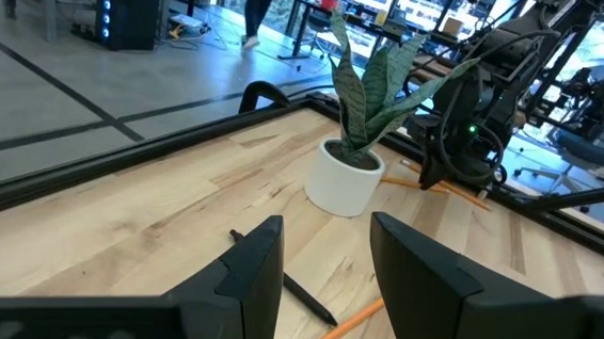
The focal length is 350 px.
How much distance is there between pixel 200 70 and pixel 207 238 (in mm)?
3420

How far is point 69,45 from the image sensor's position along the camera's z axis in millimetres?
2977

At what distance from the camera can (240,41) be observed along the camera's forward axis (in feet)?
16.175

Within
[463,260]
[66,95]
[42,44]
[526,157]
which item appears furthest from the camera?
[526,157]

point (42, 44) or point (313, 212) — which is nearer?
point (313, 212)

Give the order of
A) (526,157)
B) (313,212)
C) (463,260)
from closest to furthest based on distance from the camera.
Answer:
(463,260) < (313,212) < (526,157)

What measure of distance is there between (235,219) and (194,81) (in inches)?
120.32

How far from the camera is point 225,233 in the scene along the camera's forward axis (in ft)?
1.249

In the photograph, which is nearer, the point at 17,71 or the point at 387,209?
the point at 387,209

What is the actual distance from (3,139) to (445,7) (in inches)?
157.30

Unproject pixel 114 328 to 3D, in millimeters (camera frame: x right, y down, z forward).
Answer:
(-20, 17, 36)

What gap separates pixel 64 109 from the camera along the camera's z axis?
2.098 meters

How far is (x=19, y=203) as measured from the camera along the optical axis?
0.322 metres

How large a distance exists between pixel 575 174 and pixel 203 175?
4.246 m

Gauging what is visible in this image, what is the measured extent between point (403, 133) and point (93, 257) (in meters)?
0.756

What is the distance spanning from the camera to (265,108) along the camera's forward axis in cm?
70.5

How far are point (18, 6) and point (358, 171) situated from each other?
4.400 meters

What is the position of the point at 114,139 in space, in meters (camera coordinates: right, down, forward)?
(-1.104, -0.179, 2.002)

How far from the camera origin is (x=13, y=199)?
0.318 m

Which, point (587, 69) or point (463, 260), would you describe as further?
point (587, 69)

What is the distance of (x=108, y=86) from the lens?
8.347ft

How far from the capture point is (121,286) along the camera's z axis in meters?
0.287

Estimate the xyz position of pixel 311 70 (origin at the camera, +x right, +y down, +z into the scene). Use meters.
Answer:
(0.126, -1.397, 4.901)
